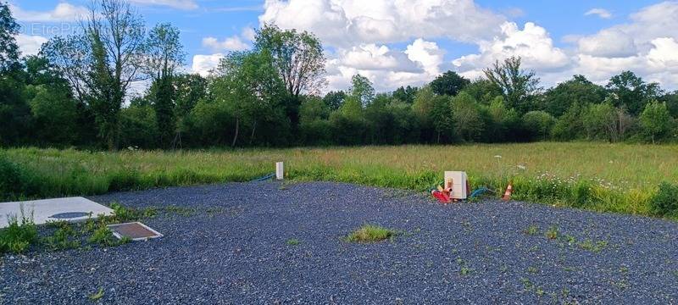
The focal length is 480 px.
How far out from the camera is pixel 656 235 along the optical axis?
596 cm

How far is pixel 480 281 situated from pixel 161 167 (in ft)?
32.5

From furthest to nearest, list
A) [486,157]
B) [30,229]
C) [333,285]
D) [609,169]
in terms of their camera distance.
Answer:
[486,157], [609,169], [30,229], [333,285]

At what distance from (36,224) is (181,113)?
68.0 ft

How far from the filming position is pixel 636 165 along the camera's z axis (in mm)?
13375

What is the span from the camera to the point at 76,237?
568 cm

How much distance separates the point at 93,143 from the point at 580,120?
3800 cm

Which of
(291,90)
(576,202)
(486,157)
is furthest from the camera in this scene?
(291,90)

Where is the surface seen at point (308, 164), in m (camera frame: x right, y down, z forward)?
(-0.89, 0.36, 13.88)

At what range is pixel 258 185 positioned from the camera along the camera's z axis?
11.1m

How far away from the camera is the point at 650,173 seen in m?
10.9

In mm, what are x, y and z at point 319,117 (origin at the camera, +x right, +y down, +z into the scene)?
(-1446, -2554, 34844)

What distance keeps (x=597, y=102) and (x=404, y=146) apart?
38.6 m

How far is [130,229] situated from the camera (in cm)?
618

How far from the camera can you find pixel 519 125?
4406 cm

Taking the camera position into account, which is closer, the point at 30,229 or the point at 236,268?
the point at 236,268

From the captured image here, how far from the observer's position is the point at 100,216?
675 cm

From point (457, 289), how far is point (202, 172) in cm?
910

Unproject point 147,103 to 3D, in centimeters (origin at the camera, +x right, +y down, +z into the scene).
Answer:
(-1016, -258, 2541)

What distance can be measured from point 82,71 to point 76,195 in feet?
51.7

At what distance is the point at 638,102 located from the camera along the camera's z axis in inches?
2142

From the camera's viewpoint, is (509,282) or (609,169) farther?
(609,169)

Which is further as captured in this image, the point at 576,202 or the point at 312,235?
the point at 576,202
